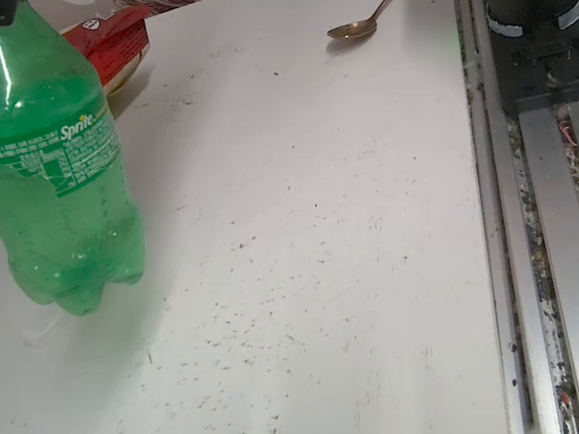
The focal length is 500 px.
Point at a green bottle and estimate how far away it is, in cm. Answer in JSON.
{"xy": [25, 114], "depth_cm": 19.7}
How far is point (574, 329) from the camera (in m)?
0.24
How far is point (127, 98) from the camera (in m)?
0.57
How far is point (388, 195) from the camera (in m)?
0.33
